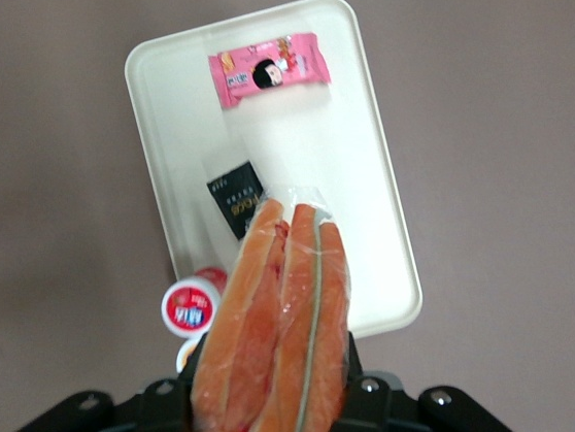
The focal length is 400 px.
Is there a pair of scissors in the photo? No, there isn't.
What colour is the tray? The tray is white.
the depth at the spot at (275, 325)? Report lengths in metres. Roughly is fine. 0.13
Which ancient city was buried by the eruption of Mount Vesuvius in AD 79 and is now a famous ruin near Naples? The city was Pompeii.
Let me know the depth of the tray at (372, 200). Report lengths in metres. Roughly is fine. 0.45
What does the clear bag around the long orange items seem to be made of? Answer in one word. Plastic
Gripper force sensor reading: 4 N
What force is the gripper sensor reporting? 4 N
